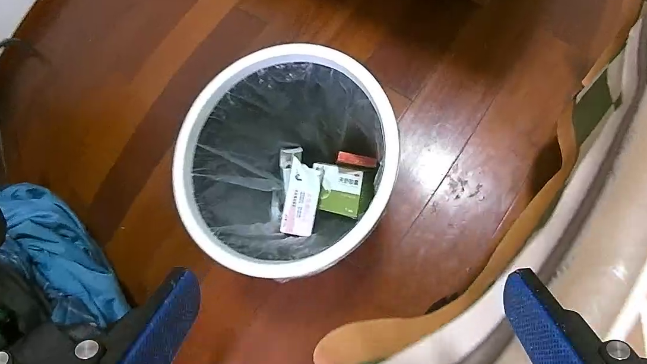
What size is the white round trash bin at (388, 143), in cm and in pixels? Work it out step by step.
Physical size ≈ 25.0 cm
Edges: (236, 272), (336, 50)
Size in pixels = √((336 − 236)² + (272 − 50)²) = 243 px
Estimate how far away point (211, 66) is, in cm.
74.6
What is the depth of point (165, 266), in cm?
63.9
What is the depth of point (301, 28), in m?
0.73
